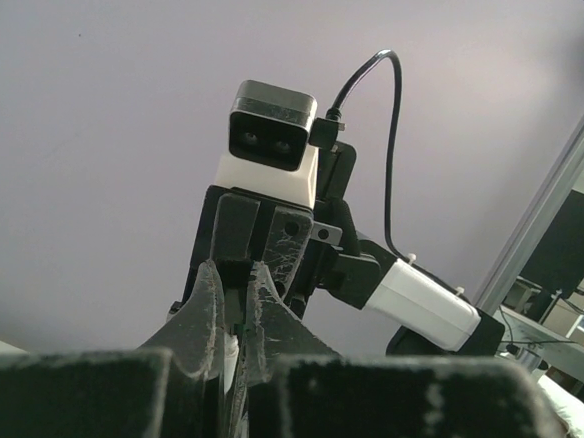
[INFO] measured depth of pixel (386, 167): 749 millimeters
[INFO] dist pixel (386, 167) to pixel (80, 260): 579 millimeters
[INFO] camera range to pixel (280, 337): 85 millimeters
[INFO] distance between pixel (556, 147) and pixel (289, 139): 726 millimeters
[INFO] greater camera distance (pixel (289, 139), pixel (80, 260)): Pixel (80, 260)
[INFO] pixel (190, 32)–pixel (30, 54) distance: 279 millimeters
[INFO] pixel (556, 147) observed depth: 787 millimeters
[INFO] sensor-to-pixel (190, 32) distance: 701 millimeters
